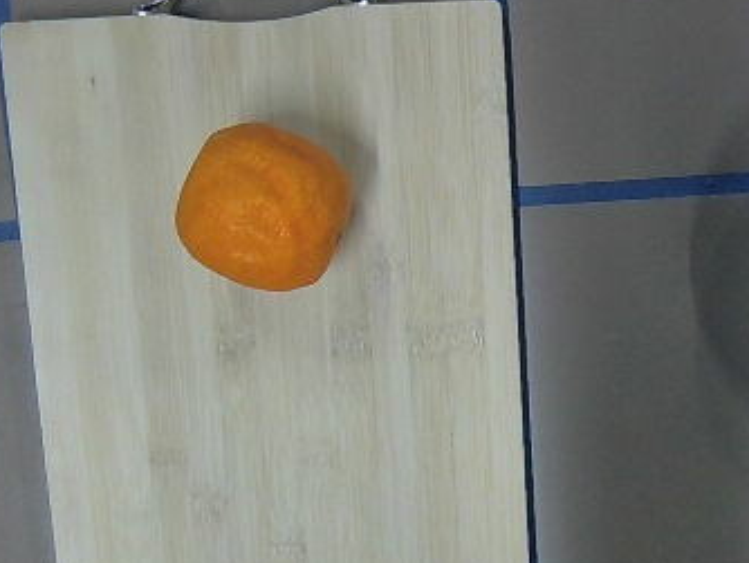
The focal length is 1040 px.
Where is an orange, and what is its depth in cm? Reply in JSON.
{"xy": [265, 202], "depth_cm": 44.0}
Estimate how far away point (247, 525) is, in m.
0.532
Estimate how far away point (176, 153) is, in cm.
50.7
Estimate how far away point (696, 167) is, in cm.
52.0
